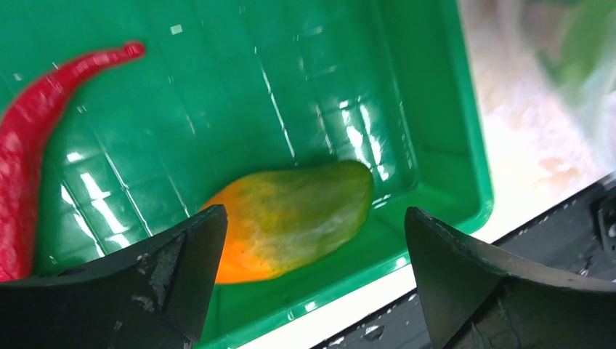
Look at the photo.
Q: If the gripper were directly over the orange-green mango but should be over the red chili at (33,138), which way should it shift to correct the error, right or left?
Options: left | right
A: left
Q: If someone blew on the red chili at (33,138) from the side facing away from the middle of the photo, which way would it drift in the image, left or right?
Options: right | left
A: right
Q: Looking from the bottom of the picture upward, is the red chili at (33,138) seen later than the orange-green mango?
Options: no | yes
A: yes
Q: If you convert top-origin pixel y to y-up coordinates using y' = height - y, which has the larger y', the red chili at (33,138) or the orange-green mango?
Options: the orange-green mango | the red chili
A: the red chili
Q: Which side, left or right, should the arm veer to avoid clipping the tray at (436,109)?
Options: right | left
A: left
